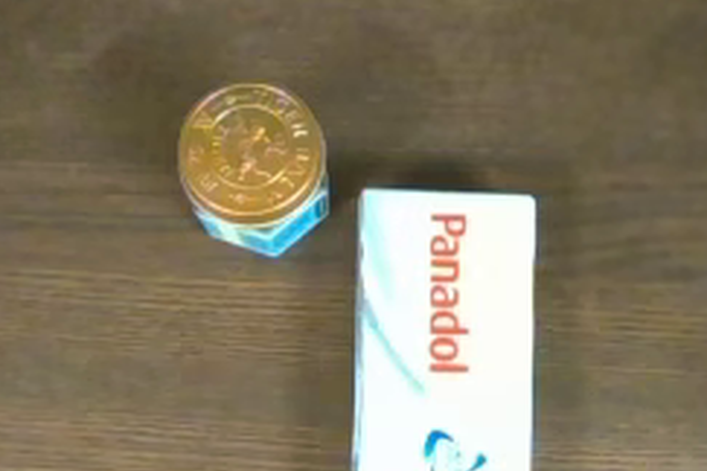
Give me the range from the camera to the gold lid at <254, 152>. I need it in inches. 10.0 in
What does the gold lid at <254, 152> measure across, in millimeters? 39 mm
